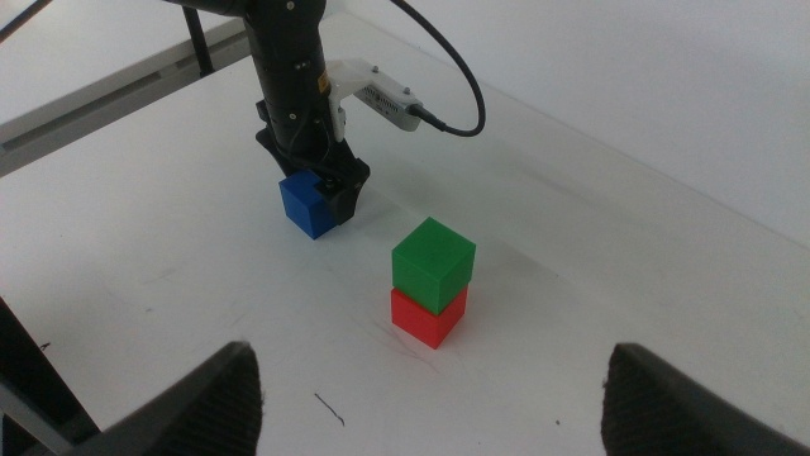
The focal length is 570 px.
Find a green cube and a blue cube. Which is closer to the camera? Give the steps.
Green cube: at (434, 253), depth ≈ 46.3 cm
Blue cube: at (308, 213), depth ≈ 57.5 cm
Compare the depths: 46.3 < 57.5
Answer: green cube
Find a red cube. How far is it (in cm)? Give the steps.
Position in the image: (428, 327)
Edge pixels: (393, 318), (461, 317)
Size in the image = √((461 − 393)² + (318 − 317)²) = 68 px
Real size ≈ 6.3 cm
Depth = focal length × real size / size in the image = 570 × 6.3 / 68 = 52.8 cm
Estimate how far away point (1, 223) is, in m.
0.623
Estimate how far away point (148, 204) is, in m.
0.641
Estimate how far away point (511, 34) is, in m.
0.715
